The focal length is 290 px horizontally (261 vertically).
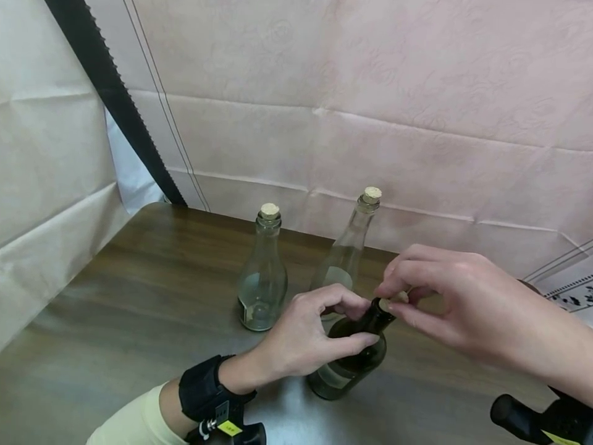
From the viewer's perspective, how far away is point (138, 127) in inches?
20.57

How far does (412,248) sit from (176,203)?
2.124 feet

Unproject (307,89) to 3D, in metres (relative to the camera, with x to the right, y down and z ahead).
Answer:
(0.017, -0.217, 0.431)

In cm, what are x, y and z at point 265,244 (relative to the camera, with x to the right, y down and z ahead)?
(-4.1, 3.3, 39.0)

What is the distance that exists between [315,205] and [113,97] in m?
0.415

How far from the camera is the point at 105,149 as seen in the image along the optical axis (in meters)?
0.542

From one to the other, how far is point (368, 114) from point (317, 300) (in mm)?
318

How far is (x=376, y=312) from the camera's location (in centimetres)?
29.2

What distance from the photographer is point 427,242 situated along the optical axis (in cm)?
67.6

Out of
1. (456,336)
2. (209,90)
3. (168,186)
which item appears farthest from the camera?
(168,186)

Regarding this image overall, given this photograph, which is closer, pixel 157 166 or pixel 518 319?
pixel 518 319

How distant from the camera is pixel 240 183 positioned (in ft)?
2.067

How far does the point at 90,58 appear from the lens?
41.5cm

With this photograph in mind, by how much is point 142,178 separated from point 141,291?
0.290m

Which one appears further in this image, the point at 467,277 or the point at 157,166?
the point at 157,166

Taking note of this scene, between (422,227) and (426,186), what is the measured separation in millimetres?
140

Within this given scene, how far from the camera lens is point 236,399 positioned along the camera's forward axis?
31.8 centimetres

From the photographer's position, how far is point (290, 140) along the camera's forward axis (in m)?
0.514

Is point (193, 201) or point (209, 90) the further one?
point (193, 201)

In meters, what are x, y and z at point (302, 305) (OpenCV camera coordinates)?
(0.006, 0.097, 0.307)

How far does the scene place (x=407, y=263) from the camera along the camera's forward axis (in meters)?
0.239

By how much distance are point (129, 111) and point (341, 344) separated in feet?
1.680

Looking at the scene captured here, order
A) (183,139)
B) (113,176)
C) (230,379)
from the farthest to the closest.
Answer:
1. (113,176)
2. (183,139)
3. (230,379)
